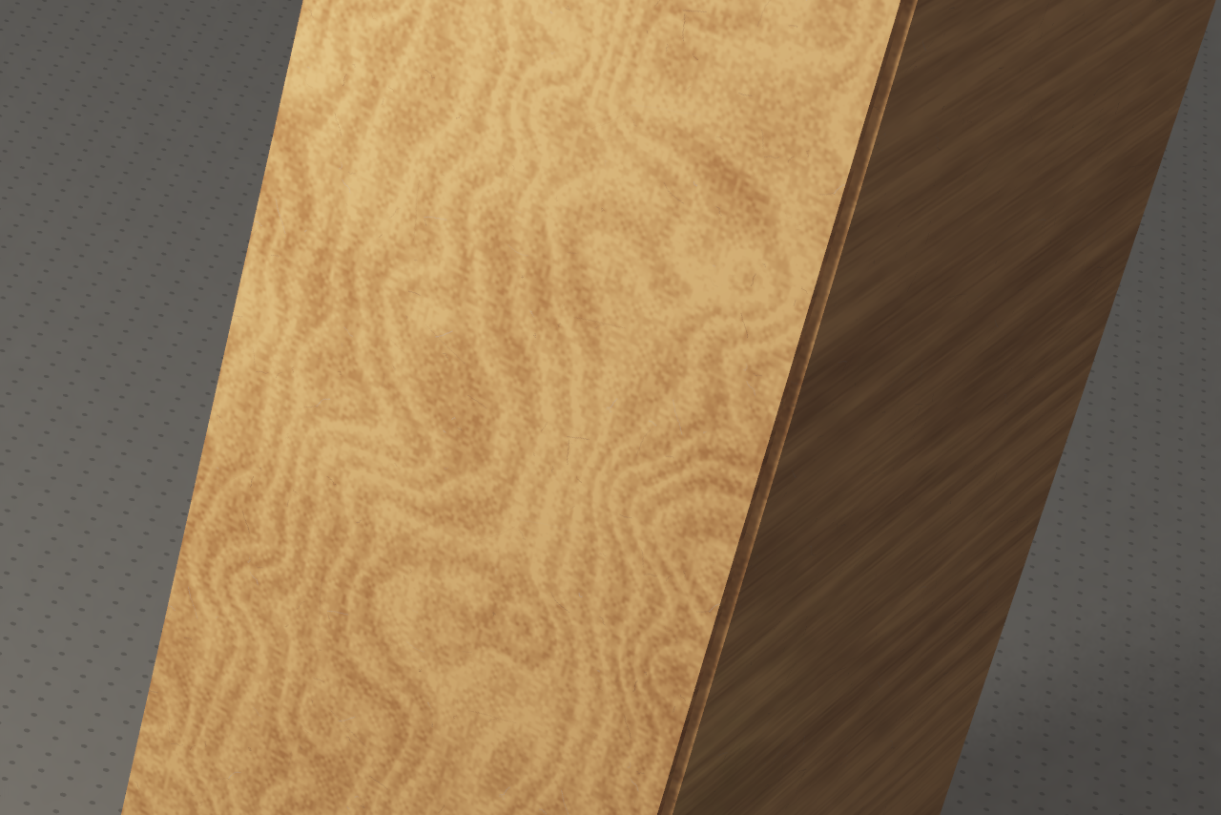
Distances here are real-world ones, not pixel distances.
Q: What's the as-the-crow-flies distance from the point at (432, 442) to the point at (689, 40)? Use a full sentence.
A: The distance from the point at (432, 442) to the point at (689, 40) is 0.5 feet.
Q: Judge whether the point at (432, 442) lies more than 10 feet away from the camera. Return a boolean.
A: False
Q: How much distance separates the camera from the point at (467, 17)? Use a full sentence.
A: The z-distance from the camera to the point at (467, 17) is 4.1 feet.
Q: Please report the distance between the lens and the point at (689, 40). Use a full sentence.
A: Relative to the camera, the point at (689, 40) sits at a depth of 4.0 feet.
